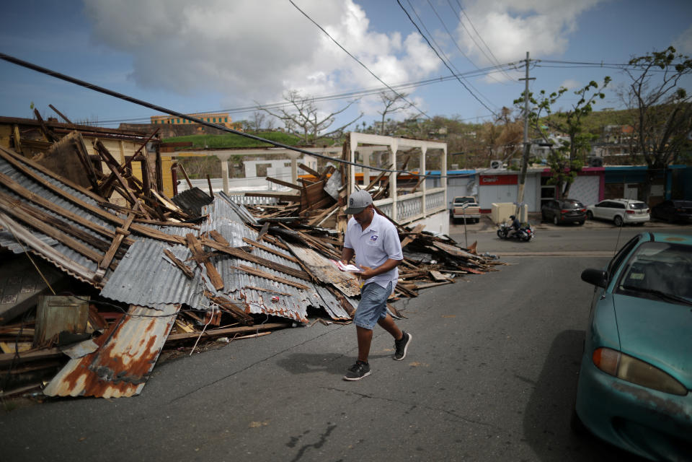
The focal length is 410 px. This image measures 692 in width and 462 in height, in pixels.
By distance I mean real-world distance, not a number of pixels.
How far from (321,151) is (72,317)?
15648mm

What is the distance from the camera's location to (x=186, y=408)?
150 inches

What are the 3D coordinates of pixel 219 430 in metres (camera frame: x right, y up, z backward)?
(-1.06, -1.67, -3.41)

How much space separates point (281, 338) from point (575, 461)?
380 centimetres

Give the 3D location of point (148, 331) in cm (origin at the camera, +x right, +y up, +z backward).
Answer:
(-234, -119, -483)

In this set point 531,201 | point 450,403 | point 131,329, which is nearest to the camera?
point 450,403

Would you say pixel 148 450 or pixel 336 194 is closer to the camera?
pixel 148 450

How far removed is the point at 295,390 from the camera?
4152 millimetres

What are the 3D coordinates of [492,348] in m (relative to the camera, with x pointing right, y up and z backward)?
(1.92, -1.53, -5.31)

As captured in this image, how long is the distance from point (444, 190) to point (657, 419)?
63.4 feet

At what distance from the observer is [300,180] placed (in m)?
11.7

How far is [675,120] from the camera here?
3194 centimetres

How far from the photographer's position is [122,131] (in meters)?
14.8

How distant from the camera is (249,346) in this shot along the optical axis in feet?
17.8

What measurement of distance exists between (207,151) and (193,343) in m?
16.2

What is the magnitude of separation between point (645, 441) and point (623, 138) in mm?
54512

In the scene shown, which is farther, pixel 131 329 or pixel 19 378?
pixel 131 329

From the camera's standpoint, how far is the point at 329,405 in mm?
3820

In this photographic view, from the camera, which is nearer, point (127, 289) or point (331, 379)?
point (331, 379)

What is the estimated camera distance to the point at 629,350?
2900mm

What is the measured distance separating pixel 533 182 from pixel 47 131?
1389 inches

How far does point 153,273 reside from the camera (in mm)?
5805

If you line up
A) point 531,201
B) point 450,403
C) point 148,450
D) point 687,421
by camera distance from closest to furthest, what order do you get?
point 687,421, point 148,450, point 450,403, point 531,201
